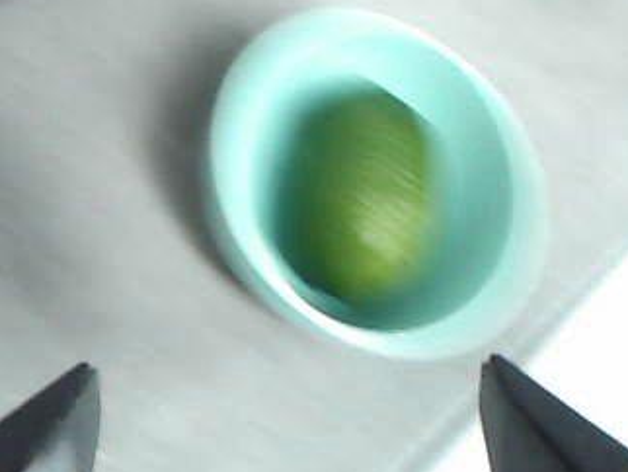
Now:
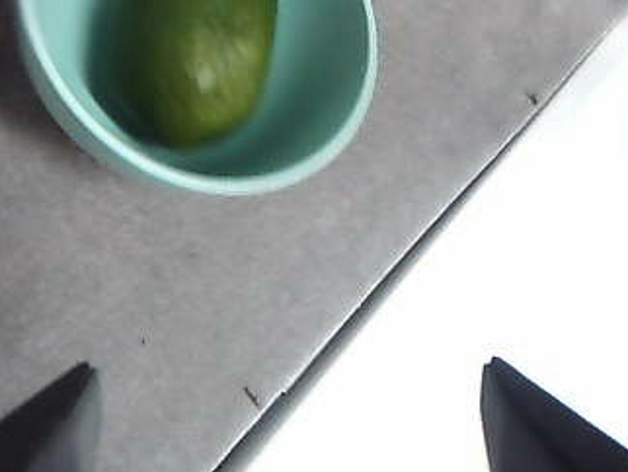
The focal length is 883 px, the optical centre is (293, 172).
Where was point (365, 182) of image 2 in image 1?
hidden
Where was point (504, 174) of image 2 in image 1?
out of view
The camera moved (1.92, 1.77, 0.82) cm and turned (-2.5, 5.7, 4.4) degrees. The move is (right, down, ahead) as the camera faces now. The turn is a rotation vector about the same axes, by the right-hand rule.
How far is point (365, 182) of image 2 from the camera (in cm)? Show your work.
Match in image 1: hidden, so can't triangulate
Estimated depth ≈ 38.0 cm
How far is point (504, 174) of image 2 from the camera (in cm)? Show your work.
Match in image 1: out of view, so can't triangulate
Estimated depth ≈ 42.2 cm
